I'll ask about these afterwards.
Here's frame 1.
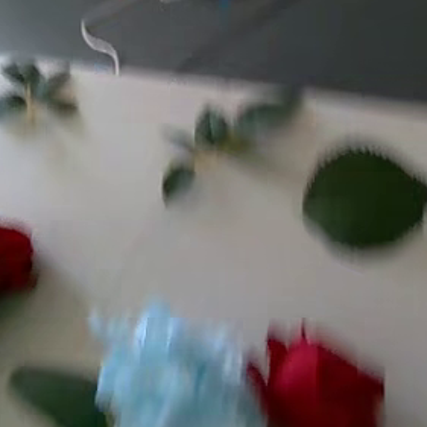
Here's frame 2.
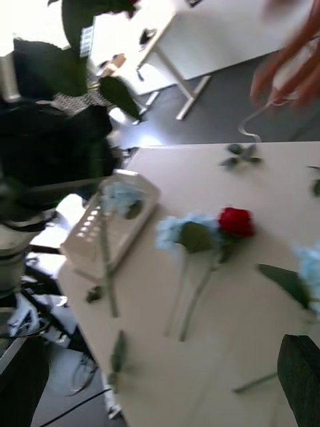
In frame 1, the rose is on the right.
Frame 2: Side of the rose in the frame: right.
